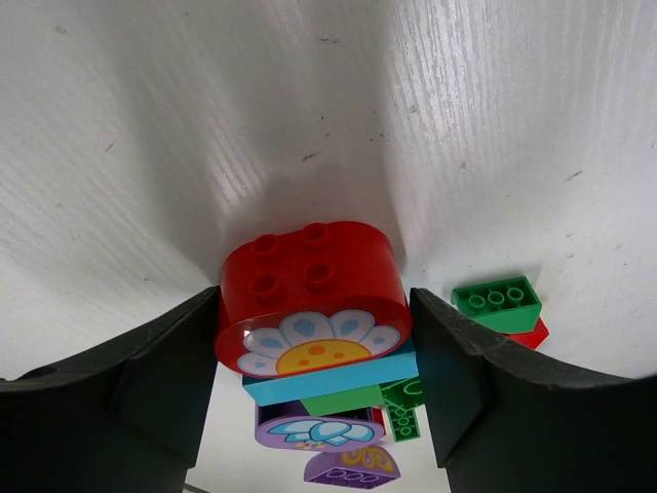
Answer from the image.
The distance between the lens and the point at (244,473) is 312 millimeters.
The nearer to the camera, of the point at (512,318) and the point at (517,456), is the point at (517,456).
The point at (512,353) is at a depth of 83 millimeters.
The z-distance from the camera to the point at (475,361) is 82 millimeters.
Measured point to point, the point at (512,318) and the point at (512,353) are 87 millimeters apart.
In camera coordinates, the point at (357,295) has a depth of 110 millimeters.
Relative to the camera, the point at (164,292) sits at a depth of 149 millimeters.
